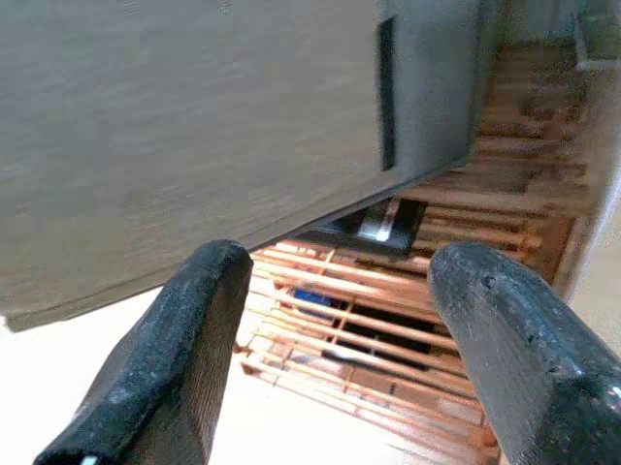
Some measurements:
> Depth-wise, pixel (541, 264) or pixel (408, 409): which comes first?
pixel (541, 264)
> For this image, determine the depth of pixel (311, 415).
33.0 inches
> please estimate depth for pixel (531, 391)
2.5 inches
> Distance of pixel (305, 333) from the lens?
33.7 inches
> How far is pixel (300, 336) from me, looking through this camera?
32.8 inches
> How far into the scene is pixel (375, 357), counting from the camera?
29.3 inches
